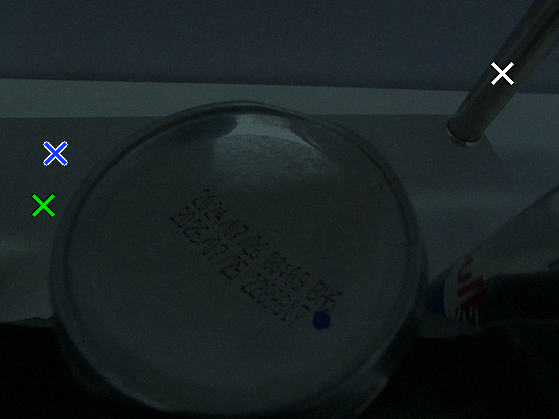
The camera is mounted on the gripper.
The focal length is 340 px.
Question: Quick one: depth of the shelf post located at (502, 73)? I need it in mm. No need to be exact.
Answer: 214

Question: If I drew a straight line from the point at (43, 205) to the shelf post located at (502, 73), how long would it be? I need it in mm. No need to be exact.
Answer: 289

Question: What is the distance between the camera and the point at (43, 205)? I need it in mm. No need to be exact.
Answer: 192

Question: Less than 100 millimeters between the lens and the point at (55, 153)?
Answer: no

